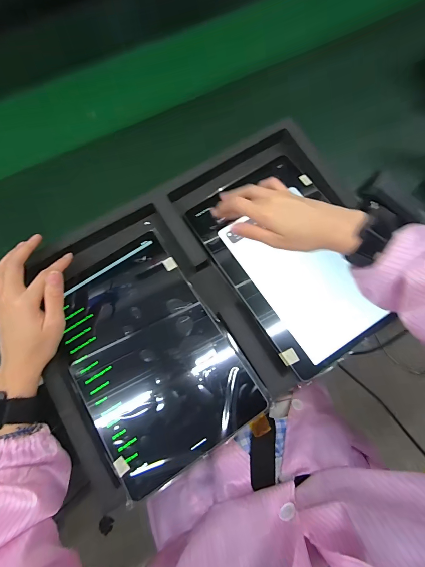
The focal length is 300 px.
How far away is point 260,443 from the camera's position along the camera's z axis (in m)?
0.401

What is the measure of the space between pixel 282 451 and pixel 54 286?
36.8 centimetres

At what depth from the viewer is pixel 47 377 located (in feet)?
1.088

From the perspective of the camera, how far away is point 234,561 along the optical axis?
271 millimetres

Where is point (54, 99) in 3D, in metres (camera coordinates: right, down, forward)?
(-0.233, -0.272, 0.450)

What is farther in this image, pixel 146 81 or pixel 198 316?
pixel 146 81

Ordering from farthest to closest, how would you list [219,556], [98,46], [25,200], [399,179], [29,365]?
[98,46] > [399,179] > [25,200] > [29,365] > [219,556]

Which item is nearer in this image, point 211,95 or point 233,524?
point 233,524

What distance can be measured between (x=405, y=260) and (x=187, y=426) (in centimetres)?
27.1

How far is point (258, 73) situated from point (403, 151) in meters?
0.267

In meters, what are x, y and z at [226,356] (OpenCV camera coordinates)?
(0.015, 0.082, 0.341)

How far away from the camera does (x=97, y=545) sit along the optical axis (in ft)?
3.256

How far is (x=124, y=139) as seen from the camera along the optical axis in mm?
519

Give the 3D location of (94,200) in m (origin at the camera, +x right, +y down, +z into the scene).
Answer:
(-0.197, -0.138, 0.507)

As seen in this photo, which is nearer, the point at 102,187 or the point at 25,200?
the point at 25,200

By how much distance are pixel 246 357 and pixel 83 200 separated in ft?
1.193

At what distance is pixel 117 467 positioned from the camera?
1.028 ft

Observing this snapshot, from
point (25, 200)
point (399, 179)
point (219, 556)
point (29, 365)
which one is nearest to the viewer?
point (219, 556)

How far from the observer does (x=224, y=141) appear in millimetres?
550

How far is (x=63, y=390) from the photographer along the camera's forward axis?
336 millimetres

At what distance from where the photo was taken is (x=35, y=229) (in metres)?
0.441

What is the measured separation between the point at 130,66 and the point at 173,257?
1.117 ft

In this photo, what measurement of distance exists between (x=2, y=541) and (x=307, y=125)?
617 millimetres
